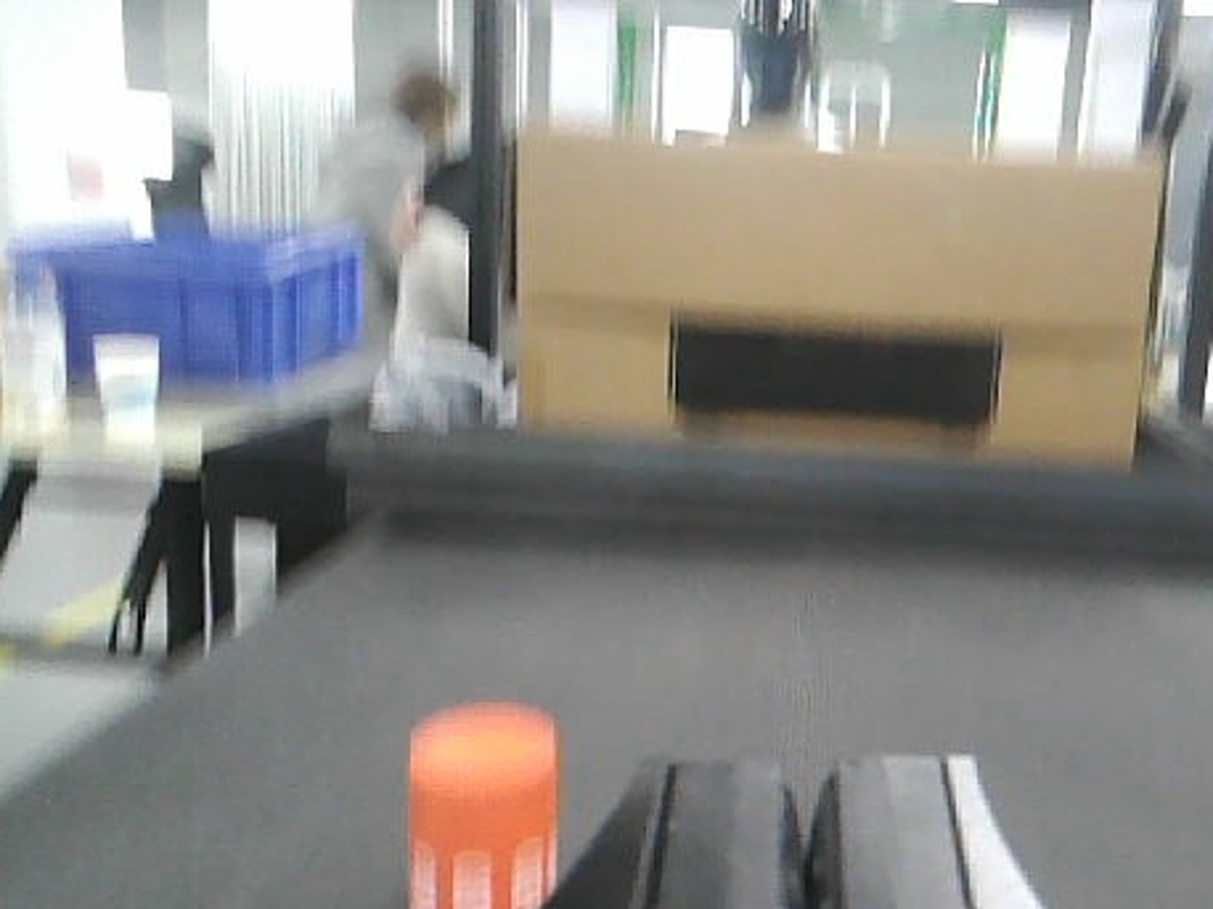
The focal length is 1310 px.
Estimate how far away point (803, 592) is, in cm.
84.7
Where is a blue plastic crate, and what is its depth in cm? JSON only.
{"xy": [258, 311], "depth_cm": 149.1}
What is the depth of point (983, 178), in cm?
92.3
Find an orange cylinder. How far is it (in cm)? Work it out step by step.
Location: (485, 756)
Opposite edges: (411, 858), (554, 858)
Size in pixels = 554 - 411 = 143 px
Real size ≈ 4.3 cm
Distance from the camera = focal length · real size / size in pixels = 1310 · 4.3 / 143 = 39.4 cm
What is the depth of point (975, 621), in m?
0.812
